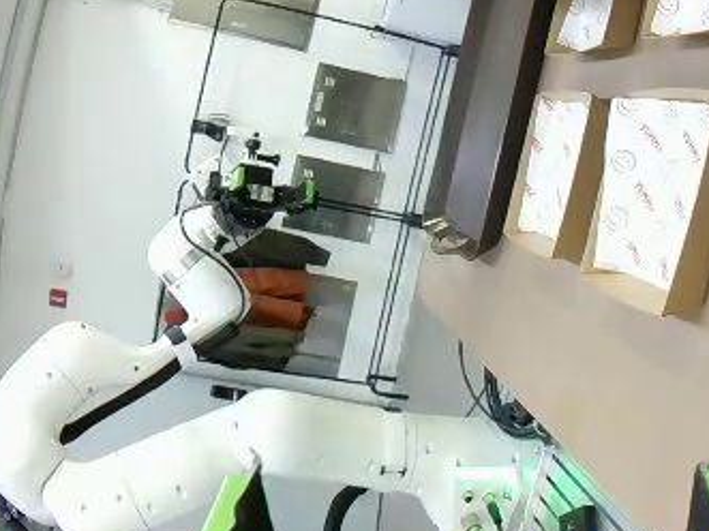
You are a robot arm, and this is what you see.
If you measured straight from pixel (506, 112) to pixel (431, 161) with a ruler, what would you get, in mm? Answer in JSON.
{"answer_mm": 3652}
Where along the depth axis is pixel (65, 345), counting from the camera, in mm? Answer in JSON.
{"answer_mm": 1001}
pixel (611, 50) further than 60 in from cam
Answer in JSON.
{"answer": false}
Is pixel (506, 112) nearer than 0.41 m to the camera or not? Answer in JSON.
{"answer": false}
